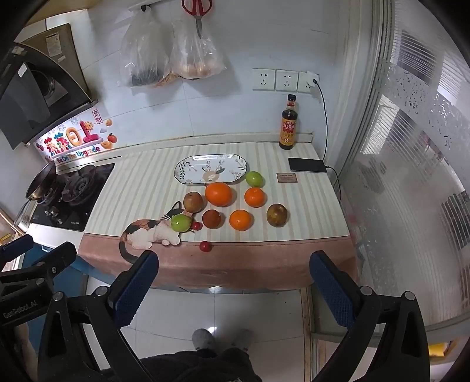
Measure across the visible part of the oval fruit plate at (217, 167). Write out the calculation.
Actual size ~ 28.0 cm
Opposite edges: (174, 171), (246, 167)
Size in the image = sqrt((246 - 174)**2 + (171 - 167)**2) = 72 px
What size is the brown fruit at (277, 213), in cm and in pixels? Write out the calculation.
Actual size ~ 6.8 cm
Opposite edges: (277, 203), (277, 226)
Size in the image = 226 - 203 = 23 px
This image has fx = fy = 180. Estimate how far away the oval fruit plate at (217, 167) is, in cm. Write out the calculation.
Distance from the camera = focal length * actual size / size in the image = 180 * 28.0 / 72 = 70.0 cm
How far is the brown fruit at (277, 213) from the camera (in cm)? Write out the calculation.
Distance from the camera = focal length * actual size / size in the image = 180 * 6.8 / 23 = 53.2 cm
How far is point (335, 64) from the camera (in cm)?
47.1
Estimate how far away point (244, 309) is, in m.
1.04
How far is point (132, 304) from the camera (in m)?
0.07
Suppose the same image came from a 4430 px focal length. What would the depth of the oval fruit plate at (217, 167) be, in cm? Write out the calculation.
Distance from the camera = focal length * actual size / size in the image = 4430 * 28.0 / 72 = 1722.8 cm
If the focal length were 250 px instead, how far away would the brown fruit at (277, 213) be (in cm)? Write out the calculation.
Distance from the camera = focal length * actual size / size in the image = 250 * 6.8 / 23 = 73.9 cm
